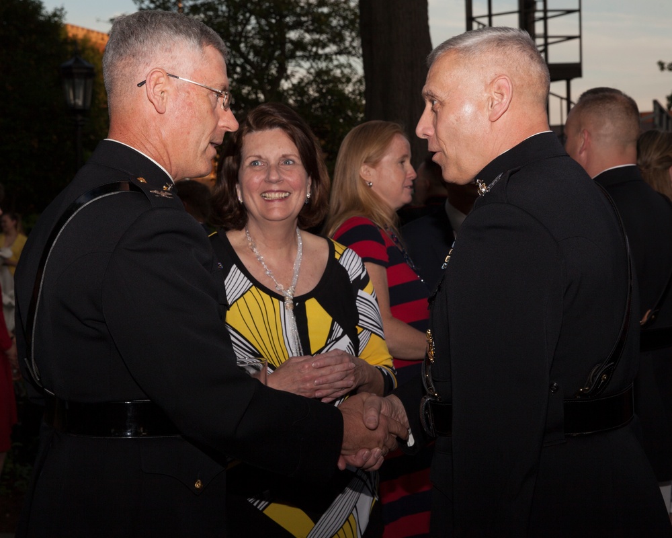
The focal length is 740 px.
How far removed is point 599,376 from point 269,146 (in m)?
1.99

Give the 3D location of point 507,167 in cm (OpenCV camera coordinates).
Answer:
(51, -30, 221)

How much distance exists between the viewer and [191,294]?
1989 mm

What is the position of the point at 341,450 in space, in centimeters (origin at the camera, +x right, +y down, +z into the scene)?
(2, 61, 248)

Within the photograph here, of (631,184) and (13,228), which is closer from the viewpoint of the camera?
(631,184)

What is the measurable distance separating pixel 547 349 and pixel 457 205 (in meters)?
3.16

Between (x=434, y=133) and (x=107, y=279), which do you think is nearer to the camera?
(x=107, y=279)

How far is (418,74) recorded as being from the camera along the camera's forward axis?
7.89m

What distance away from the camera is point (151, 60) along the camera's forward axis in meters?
2.23

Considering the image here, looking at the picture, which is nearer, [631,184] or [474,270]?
[474,270]

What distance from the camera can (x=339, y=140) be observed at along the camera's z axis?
26750 millimetres

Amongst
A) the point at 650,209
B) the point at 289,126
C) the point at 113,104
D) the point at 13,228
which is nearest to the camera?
the point at 113,104

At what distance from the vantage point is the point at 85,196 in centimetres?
205

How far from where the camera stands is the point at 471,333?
193 centimetres

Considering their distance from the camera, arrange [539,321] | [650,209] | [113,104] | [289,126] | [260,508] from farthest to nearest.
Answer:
[650,209] > [289,126] > [260,508] > [113,104] > [539,321]

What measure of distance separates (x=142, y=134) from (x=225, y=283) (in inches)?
43.6

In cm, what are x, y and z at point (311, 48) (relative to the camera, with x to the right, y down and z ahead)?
(-90, -808, 2706)

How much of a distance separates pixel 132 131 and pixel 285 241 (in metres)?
1.34

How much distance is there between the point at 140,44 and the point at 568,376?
1584 millimetres

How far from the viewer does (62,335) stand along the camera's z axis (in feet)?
6.44

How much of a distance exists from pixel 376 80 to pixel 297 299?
540 cm

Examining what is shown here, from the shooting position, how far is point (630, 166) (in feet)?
14.9

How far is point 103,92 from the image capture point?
3453 cm
